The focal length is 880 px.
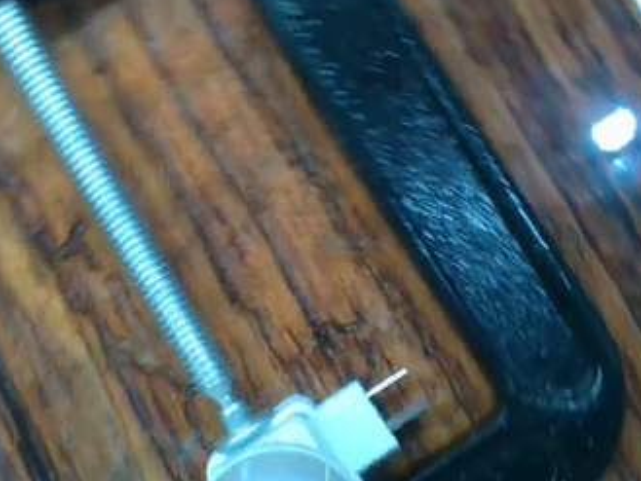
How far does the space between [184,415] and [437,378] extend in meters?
0.096

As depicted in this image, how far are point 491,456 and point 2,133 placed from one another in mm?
217

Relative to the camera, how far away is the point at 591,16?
325 millimetres

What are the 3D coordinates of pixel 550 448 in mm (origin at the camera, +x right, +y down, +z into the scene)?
(80, 73, 308)

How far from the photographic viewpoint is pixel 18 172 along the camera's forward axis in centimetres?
33.3

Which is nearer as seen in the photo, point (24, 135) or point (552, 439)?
point (552, 439)

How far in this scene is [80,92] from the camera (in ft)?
1.092

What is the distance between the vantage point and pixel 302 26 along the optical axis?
0.317m

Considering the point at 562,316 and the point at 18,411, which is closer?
the point at 562,316

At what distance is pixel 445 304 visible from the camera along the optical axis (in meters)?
0.315

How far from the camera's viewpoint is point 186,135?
331mm

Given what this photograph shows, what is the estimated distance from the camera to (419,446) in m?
0.324

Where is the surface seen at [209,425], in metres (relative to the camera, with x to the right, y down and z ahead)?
(-0.042, 0.070, 0.328)

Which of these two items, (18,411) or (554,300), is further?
(18,411)

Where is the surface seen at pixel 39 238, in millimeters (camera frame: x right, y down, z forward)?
(-107, -1, 332)

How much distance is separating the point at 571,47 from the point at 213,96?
13.2 centimetres

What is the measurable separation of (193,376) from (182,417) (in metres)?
0.020

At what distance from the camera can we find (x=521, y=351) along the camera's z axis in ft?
1.014

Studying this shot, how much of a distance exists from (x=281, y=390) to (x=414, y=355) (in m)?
0.051

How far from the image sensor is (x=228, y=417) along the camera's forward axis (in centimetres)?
31.7
